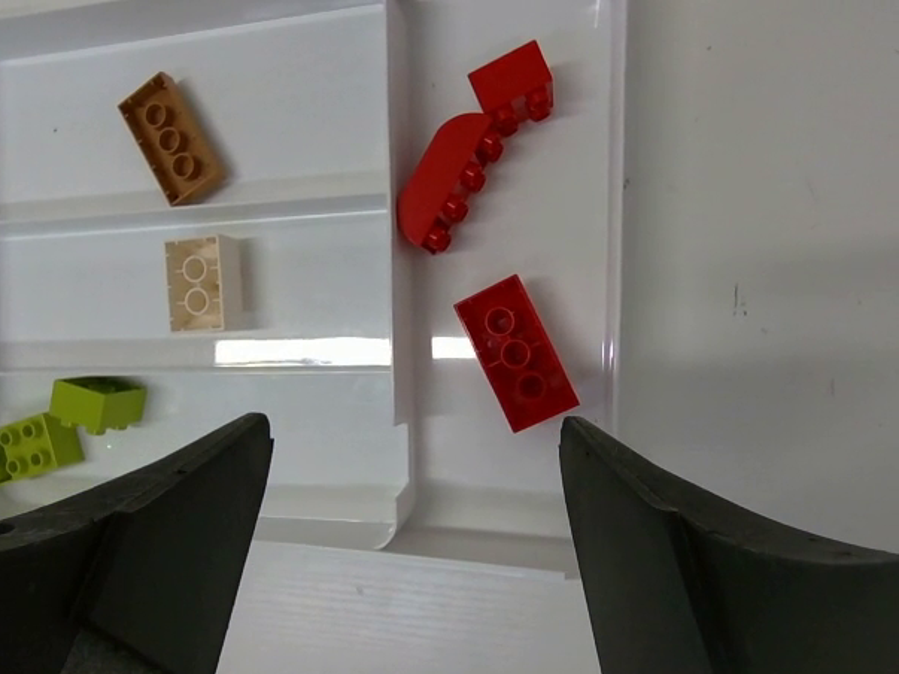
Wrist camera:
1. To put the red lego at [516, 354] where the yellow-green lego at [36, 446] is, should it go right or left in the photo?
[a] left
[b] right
a
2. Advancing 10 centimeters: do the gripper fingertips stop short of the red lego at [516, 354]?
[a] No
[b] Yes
a
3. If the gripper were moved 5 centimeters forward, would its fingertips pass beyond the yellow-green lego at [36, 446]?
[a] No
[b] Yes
a
